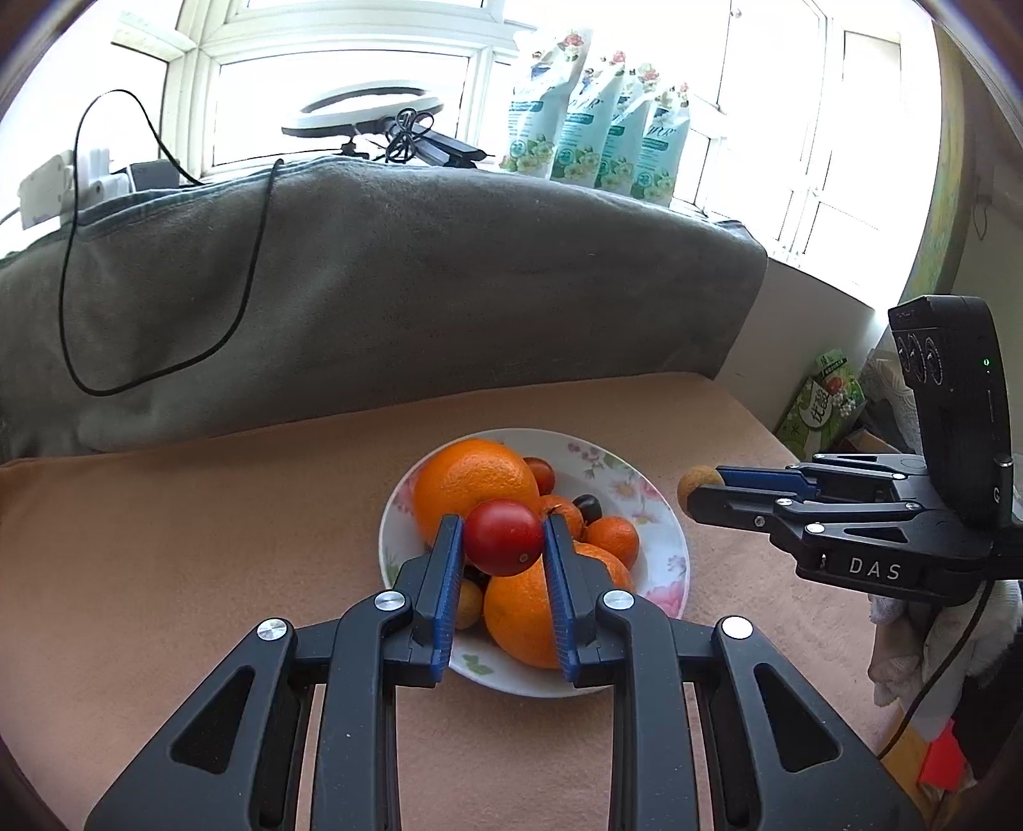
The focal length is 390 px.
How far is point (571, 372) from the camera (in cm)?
36.2
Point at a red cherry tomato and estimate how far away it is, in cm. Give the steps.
Location: (502, 535)
Endpoints: (463, 537), (543, 537)
Size in the image = 543 − 463 = 80 px
True size ≈ 2.3 cm
Distance = focal length × true size ÷ size in the image = 390 × 2.3 ÷ 80 = 11.2 cm
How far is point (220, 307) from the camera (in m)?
0.192
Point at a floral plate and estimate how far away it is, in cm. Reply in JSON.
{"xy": [584, 468], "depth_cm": 26.8}
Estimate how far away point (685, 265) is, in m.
0.322
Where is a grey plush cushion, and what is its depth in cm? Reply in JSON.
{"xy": [403, 284], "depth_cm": 22.9}
